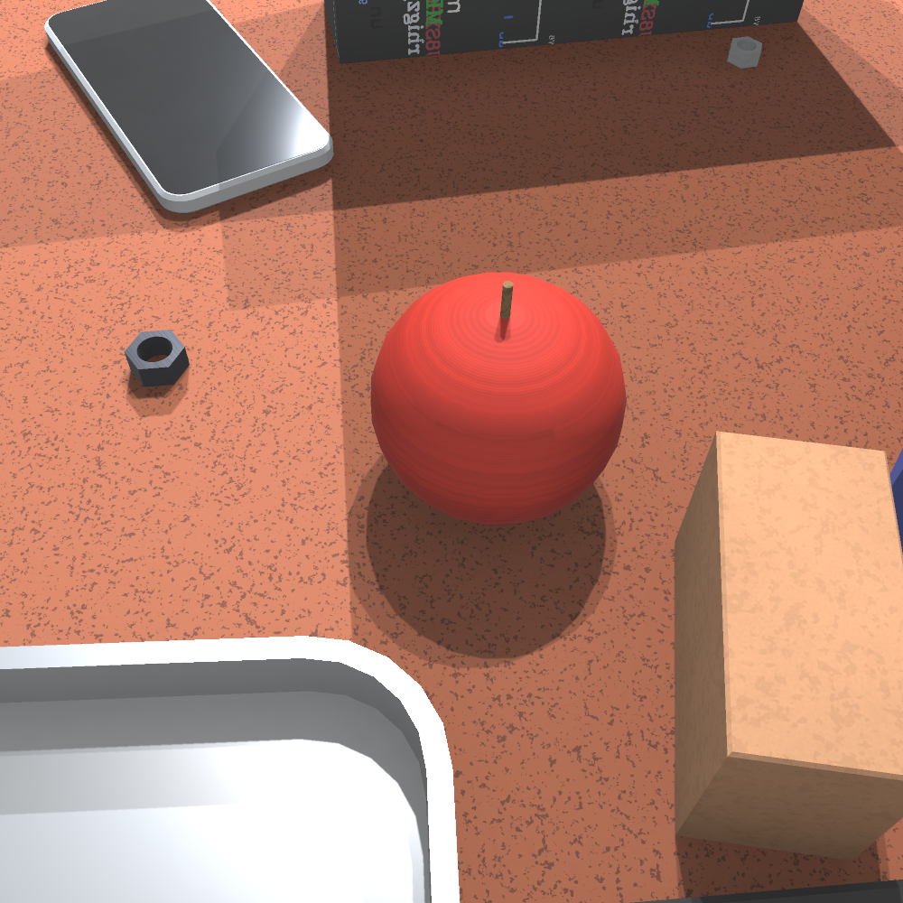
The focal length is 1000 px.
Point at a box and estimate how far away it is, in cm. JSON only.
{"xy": [789, 648], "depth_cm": 20.7}
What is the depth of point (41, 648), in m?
0.236
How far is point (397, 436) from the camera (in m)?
0.253
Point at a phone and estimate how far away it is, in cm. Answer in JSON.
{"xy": [188, 99], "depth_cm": 39.4}
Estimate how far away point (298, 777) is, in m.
0.237
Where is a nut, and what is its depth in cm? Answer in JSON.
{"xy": [154, 348], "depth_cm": 31.9}
